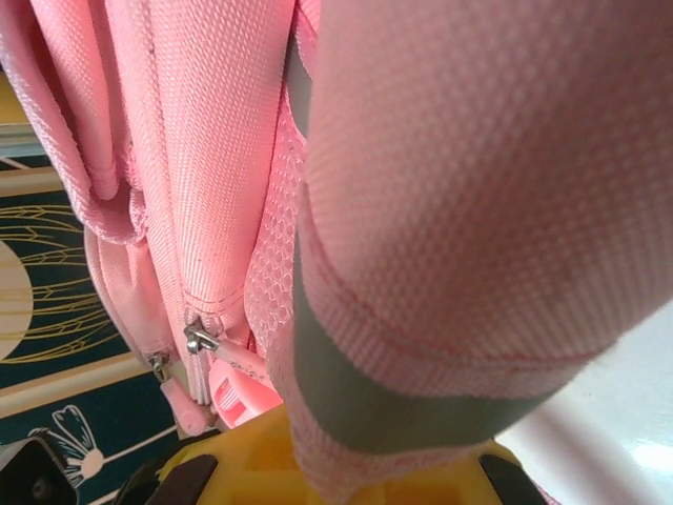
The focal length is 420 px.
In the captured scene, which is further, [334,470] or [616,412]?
[616,412]

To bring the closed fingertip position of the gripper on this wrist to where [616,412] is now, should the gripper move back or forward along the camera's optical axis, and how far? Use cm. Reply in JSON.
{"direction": "forward", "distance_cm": 5.3}

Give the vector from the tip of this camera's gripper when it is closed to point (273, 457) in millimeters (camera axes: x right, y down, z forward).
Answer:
(-12, -1, -24)

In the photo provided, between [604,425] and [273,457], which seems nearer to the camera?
[273,457]

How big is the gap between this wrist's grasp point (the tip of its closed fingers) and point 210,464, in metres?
0.039

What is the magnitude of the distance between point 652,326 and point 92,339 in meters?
0.779

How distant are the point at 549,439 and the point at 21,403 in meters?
0.765

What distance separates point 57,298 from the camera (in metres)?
0.691

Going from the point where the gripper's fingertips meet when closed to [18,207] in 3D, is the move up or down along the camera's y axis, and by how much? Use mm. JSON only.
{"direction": "up", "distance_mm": 117}

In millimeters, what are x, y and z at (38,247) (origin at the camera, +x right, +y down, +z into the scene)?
(-502, -16, 693)

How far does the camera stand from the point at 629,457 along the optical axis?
14.6 cm

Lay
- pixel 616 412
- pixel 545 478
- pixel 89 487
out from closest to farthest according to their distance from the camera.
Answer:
pixel 616 412, pixel 545 478, pixel 89 487

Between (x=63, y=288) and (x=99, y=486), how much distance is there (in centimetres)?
32.9

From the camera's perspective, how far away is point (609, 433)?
150 millimetres

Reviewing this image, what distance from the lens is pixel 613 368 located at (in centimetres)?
14.4

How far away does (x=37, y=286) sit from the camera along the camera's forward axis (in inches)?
26.86

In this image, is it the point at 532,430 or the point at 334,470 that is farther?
the point at 532,430

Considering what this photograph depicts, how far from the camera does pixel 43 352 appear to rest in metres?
0.669

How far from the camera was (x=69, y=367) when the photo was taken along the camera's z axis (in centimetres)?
68.0

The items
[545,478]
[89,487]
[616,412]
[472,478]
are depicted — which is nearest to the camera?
[472,478]

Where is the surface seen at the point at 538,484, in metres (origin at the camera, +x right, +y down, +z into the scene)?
(0.091, 0.102, 0.184)

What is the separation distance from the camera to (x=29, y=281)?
67.9 cm

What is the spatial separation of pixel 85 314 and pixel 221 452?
0.764 m

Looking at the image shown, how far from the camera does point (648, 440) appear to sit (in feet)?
0.456

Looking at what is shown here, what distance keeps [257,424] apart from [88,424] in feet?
2.500

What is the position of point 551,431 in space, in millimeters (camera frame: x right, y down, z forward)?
(90, 73, 172)

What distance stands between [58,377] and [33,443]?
586 mm
